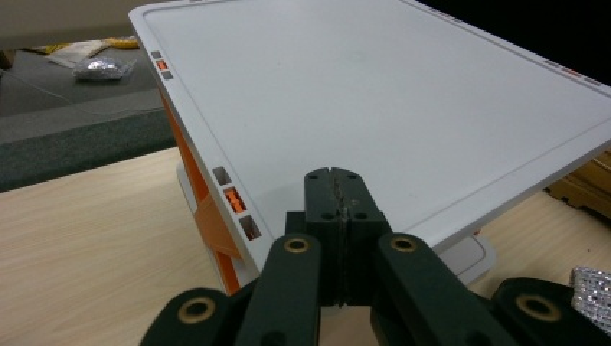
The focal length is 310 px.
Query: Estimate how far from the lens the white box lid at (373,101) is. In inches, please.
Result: Around 6.5 inches.
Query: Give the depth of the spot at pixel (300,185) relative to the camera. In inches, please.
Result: Estimated at 4.1 inches.
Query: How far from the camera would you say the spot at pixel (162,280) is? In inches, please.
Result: The camera is 10.4 inches from the spot at pixel (162,280).
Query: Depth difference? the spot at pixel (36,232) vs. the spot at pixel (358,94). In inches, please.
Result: by 4.5 inches
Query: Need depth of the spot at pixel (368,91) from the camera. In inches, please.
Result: It's about 6.8 inches away.
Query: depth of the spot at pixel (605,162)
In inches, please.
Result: 12.3 inches or so.
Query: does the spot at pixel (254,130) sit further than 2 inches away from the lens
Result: yes
